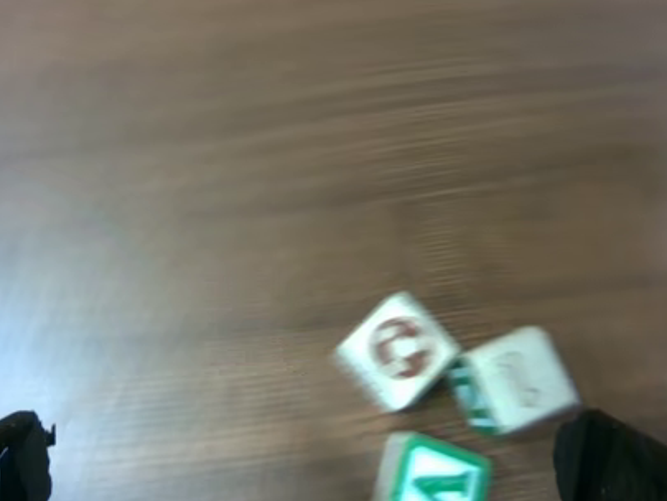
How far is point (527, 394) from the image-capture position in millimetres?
189

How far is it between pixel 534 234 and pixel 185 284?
0.505 ft

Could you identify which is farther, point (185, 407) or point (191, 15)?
point (191, 15)

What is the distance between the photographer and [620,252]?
0.242 metres

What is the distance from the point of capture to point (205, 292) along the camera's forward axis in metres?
0.222

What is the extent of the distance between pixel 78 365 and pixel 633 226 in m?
0.247

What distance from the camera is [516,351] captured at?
0.634 feet

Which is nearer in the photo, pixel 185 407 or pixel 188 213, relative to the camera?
pixel 185 407

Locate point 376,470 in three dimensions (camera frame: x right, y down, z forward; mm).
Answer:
(16, 84, 205)

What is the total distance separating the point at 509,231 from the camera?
0.241m

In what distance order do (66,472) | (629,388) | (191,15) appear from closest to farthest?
1. (66,472)
2. (629,388)
3. (191,15)

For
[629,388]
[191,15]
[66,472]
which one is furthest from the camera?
[191,15]

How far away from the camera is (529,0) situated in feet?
0.929

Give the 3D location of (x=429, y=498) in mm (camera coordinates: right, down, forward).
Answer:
(31, 82, 176)

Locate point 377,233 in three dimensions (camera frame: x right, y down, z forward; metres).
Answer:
(0.019, -0.008, 0.236)

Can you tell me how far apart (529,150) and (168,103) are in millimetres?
171

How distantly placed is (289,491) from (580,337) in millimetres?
135

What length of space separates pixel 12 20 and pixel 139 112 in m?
0.086

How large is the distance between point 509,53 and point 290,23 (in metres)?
0.111

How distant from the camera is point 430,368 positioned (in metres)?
0.189

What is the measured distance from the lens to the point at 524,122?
0.259 meters

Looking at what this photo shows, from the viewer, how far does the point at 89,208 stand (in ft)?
0.753
